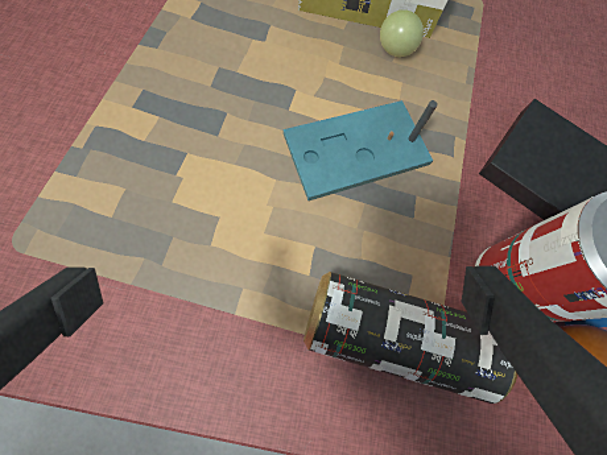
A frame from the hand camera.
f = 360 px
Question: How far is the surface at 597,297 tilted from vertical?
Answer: 0°

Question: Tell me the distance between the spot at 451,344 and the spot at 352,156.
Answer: 17 cm

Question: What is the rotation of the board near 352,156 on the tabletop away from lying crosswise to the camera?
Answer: 19°

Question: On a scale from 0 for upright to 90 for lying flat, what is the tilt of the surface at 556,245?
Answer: 0°

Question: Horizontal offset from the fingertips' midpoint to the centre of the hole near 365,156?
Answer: 15 cm

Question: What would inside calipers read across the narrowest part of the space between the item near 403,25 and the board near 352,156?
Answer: 5 cm

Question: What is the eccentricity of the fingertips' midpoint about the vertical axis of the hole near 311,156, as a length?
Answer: 14 cm

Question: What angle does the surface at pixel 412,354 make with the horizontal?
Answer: 28°

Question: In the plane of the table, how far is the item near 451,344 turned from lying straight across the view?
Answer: 17°

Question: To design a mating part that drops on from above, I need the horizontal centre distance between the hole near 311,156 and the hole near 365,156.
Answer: 5 cm

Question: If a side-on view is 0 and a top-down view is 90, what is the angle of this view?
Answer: 72°

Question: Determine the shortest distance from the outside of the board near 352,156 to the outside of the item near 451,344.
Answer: 7 cm

